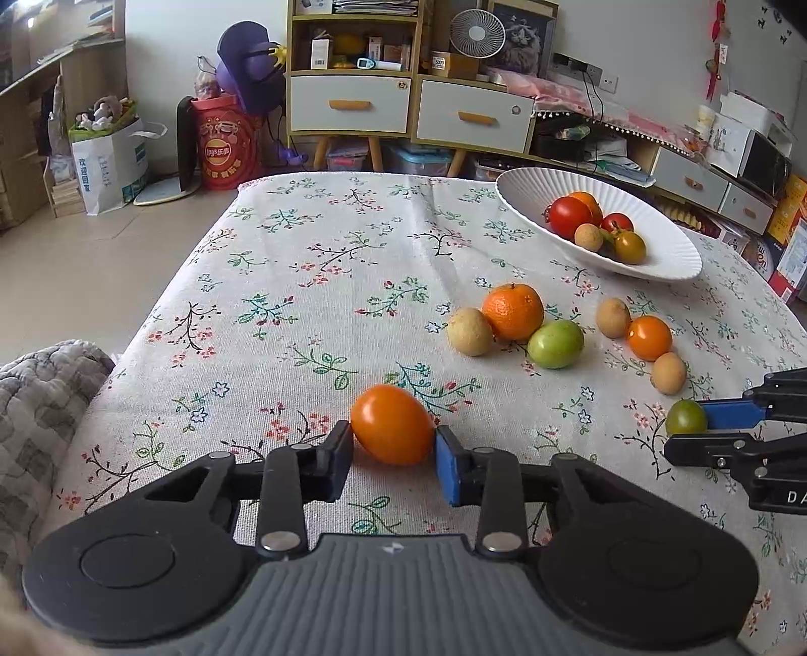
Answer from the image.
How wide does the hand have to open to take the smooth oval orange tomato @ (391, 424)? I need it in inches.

1.4 inches

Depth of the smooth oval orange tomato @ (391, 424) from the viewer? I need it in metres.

0.139 metres

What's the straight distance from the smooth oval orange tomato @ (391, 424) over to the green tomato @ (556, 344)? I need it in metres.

0.112 metres

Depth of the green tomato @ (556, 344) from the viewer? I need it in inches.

7.7 inches

